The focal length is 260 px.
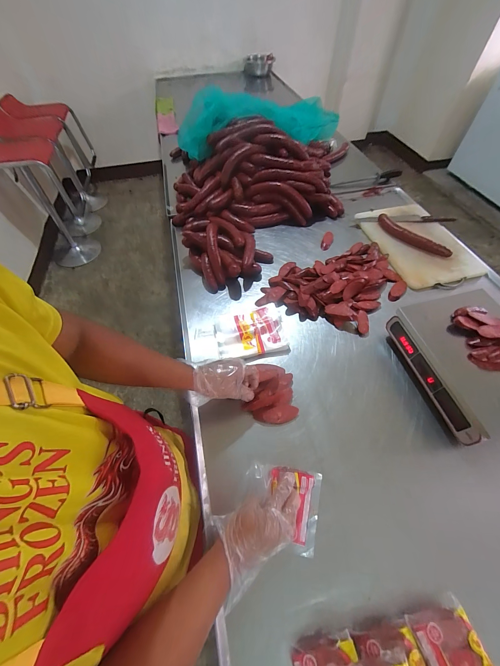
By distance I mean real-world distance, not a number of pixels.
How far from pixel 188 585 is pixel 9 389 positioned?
0.416m

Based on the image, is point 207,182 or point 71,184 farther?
point 71,184

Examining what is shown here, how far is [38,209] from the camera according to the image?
2.033m

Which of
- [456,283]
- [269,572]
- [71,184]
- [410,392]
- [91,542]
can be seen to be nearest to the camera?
[91,542]

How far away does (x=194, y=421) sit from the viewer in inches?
25.66

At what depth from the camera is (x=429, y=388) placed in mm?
658

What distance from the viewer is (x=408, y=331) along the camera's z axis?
2.309 feet

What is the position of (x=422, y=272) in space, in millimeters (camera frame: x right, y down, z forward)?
(597, -210, 911)

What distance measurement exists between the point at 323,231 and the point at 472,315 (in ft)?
2.064

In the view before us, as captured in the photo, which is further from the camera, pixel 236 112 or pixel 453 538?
pixel 236 112

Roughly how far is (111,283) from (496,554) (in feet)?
7.734

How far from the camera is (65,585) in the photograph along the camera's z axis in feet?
0.735

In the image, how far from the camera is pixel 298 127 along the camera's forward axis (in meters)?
1.295

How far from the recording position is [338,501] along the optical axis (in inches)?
22.05

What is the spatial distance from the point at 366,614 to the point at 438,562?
0.167 m

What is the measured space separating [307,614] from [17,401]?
58.5 centimetres

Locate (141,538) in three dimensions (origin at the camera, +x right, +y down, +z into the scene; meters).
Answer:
(-0.127, 0.241, 0.308)

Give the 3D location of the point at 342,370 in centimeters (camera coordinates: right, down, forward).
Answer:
(26.1, 10.5, 74.6)

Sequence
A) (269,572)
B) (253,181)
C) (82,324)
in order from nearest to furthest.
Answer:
(82,324)
(269,572)
(253,181)

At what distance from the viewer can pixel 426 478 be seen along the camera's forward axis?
58.2 cm

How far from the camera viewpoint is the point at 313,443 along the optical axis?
639 mm

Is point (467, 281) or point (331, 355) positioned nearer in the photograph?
point (331, 355)

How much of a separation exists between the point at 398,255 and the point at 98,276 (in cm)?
209.8
